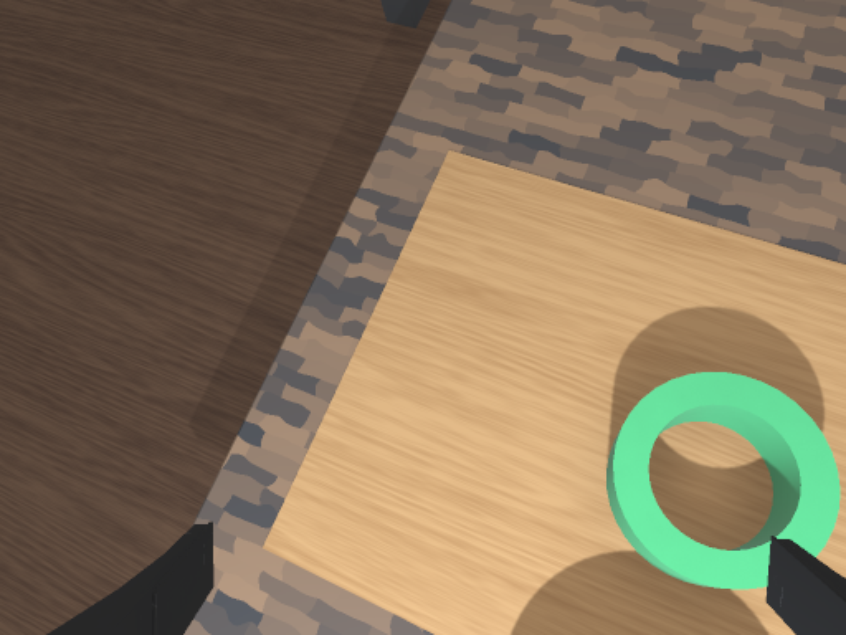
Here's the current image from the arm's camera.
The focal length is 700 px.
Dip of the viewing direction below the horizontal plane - 68°
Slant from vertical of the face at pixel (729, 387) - 90°
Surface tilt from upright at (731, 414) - 1°
